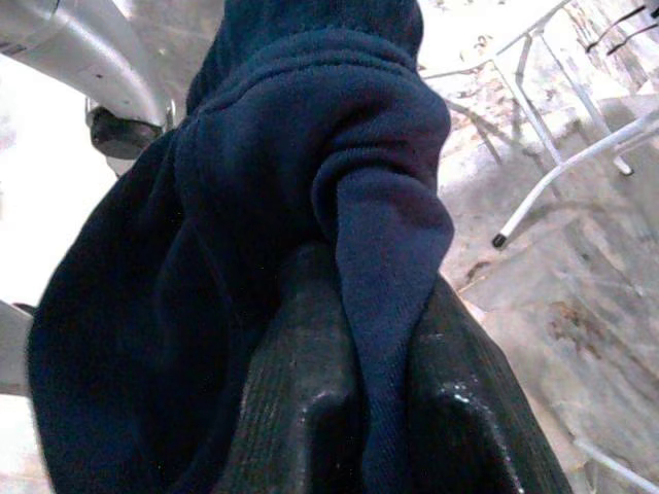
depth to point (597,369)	1.021 m
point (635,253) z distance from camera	1.169 m
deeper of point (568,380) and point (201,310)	point (568,380)
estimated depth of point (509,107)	1.192 m
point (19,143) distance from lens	0.832 m
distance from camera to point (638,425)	1.009 m
